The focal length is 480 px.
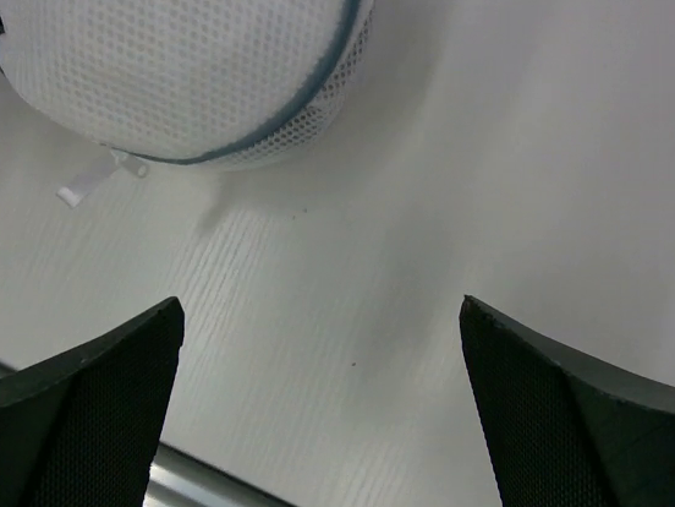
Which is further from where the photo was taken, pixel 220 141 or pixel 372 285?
pixel 372 285

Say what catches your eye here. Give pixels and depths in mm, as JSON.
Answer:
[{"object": "bare table", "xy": [320, 306], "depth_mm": 292}, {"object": "bag", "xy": [169, 45], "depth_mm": 179}]

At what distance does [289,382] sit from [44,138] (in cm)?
22.8

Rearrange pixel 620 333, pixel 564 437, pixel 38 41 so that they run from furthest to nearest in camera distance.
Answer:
pixel 620 333
pixel 38 41
pixel 564 437

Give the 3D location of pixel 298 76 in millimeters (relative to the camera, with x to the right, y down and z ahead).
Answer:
(-16, -71, 191)

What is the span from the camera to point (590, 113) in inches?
11.16

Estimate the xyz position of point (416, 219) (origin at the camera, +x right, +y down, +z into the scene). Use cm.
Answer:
(4.7, -2.0, 28.9)

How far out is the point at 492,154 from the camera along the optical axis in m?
0.29

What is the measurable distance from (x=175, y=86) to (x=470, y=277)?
192 mm

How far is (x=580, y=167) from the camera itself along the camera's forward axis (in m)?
0.28

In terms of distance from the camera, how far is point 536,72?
287 millimetres

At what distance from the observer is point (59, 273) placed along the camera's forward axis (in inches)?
12.07

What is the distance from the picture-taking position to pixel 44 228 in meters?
0.31

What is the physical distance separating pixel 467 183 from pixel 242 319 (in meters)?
0.16

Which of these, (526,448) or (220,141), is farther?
(220,141)

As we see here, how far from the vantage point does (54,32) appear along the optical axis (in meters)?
0.18

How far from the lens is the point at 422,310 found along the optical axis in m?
0.29

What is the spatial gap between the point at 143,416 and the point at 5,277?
0.856ft
